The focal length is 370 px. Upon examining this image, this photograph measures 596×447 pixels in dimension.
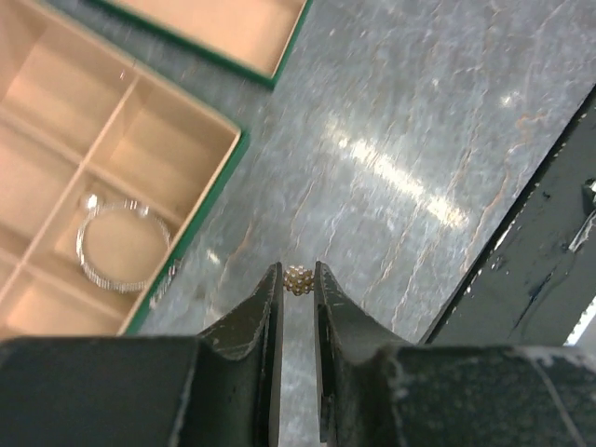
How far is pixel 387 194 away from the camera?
0.311 meters

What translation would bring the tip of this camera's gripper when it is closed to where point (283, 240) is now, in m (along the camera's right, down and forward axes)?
(-0.015, -0.006, 0.153)

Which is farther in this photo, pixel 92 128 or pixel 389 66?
pixel 389 66

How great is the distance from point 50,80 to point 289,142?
0.179m

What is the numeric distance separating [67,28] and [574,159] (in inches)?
16.18

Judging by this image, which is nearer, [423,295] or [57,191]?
[57,191]

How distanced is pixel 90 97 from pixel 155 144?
0.187 ft

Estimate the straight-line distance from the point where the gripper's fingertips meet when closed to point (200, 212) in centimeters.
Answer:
12.0

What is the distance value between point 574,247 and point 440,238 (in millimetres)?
133

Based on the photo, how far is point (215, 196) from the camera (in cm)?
26.7

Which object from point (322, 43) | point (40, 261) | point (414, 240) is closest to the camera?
point (40, 261)

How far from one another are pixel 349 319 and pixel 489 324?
0.301m

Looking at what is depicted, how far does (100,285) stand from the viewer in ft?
0.899

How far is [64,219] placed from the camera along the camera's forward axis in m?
0.260

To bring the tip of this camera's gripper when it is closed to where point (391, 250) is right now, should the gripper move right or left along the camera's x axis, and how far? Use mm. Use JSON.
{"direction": "right", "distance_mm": 78}

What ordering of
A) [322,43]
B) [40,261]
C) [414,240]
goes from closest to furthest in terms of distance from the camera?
[40,261] < [322,43] < [414,240]

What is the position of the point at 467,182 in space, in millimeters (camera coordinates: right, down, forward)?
(144, -37, 321)

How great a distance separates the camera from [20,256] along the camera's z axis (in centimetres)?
24.7

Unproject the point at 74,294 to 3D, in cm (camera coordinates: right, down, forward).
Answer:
(-15.5, 4.8, 24.6)

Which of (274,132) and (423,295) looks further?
(423,295)

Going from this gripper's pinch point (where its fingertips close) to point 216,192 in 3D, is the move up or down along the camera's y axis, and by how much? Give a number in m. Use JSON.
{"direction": "up", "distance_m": 0.042}

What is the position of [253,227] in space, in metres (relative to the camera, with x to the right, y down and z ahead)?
(-0.040, 0.002, 0.298)

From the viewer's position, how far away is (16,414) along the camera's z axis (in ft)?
0.099

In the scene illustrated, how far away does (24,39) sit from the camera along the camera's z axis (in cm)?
24.9

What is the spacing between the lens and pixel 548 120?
32.7 centimetres

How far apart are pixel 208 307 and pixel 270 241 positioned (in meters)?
0.074

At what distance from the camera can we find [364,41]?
29.7 centimetres
